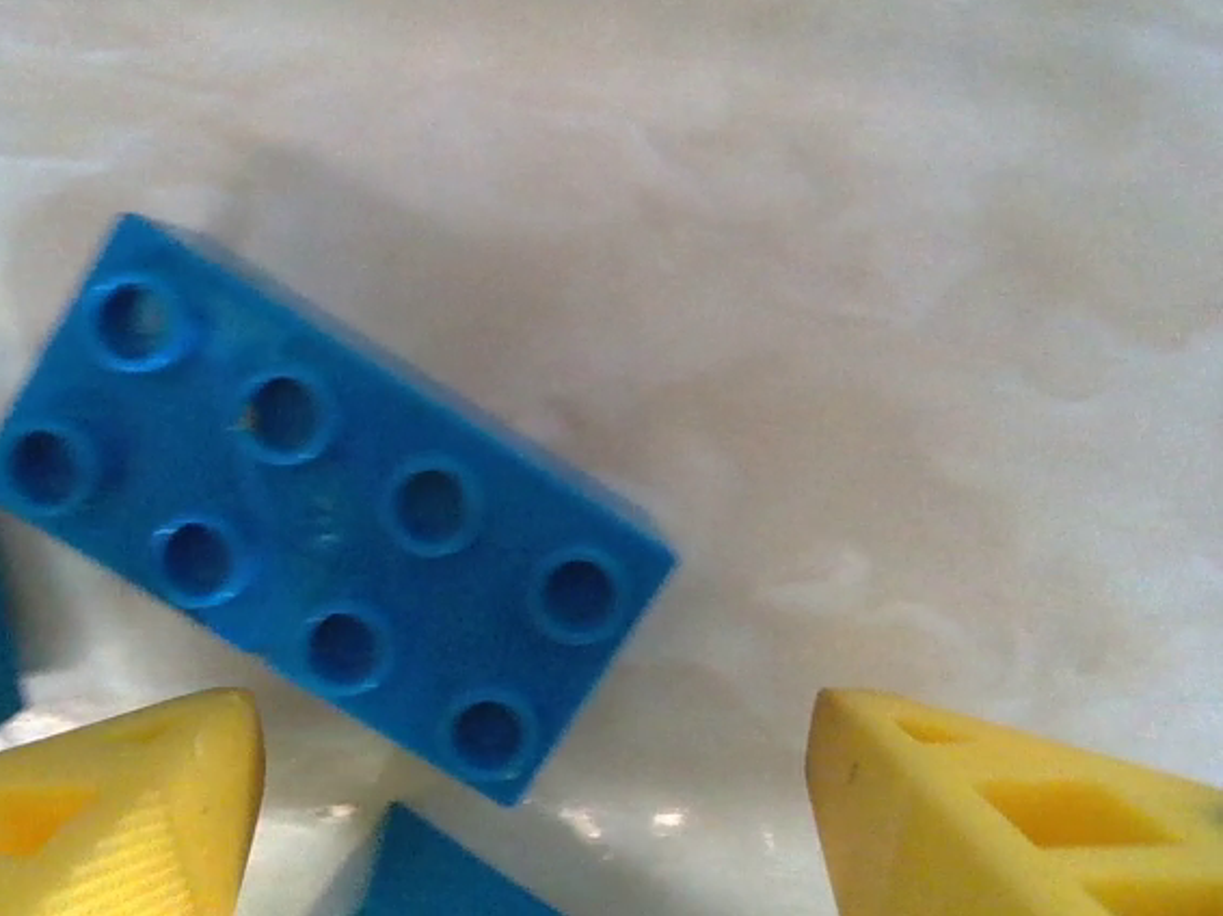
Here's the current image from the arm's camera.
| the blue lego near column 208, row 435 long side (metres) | 0.061 |
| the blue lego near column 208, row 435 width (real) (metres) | 0.031 |
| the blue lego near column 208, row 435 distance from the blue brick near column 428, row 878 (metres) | 0.058 |
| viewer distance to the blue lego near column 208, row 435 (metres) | 0.079 |
